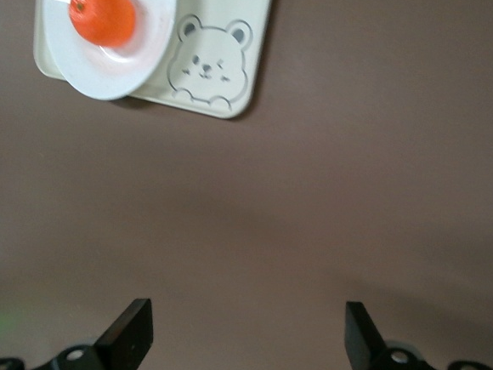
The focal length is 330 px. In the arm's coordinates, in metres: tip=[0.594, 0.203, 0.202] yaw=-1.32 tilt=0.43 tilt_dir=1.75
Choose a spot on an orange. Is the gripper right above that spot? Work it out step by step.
Orange: pixel (102, 15)
Spot straight below the gripper: (342, 228)
Offset right in the picture ≈ -0.270 m
Offset up in the picture ≈ 0.249 m
Picture right, in the arm's axes = (cos(yaw), sin(yaw)) = (cos(-1.32), sin(-1.32)) = (0.248, -0.969)
Picture up, in the arm's axes = (-sin(yaw), cos(yaw)) = (0.969, 0.248)
Move = offset right * picture right + offset up * picture up = -0.270 * (0.248, -0.969) + 0.249 * (0.969, 0.248) = (0.174, 0.323) m
Goal = tip + move = (0.594, 0.203) + (0.174, 0.323) = (0.768, 0.526) m
Length of the move = sqrt(0.174^2 + 0.323^2) = 0.367 m
Lined up (within 0.02 m)? 0.367 >= 0.02, so no
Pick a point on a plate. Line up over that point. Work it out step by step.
Plate: pixel (93, 73)
Spot straight below the gripper: (342, 228)
Offset right in the picture ≈ -0.346 m
Offset up in the picture ≈ 0.201 m
Picture right, in the arm's axes = (cos(yaw), sin(yaw)) = (cos(-1.32), sin(-1.32)) = (0.248, -0.969)
Picture up, in the arm's axes = (-sin(yaw), cos(yaw)) = (0.969, 0.248)
Move = offset right * picture right + offset up * picture up = -0.346 * (0.248, -0.969) + 0.201 * (0.969, 0.248) = (0.109, 0.385) m
Goal = tip + move = (0.594, 0.203) + (0.109, 0.385) = (0.703, 0.588) m
Length of the move = sqrt(0.109^2 + 0.385^2) = 0.400 m
Lined up before moving (within 0.02 m)? 0.400 >= 0.02, so no
